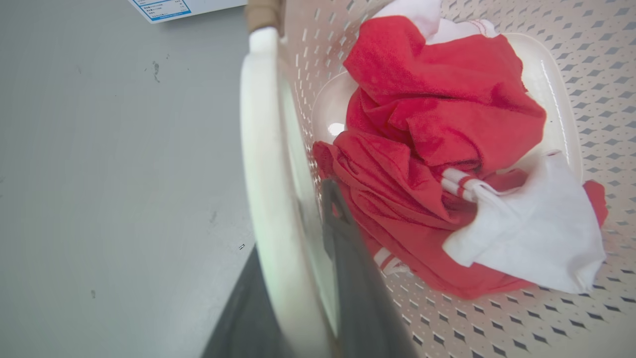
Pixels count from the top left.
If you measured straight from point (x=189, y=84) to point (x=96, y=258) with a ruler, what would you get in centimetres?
37
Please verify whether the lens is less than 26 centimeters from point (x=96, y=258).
No.
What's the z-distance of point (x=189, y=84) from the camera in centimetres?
45
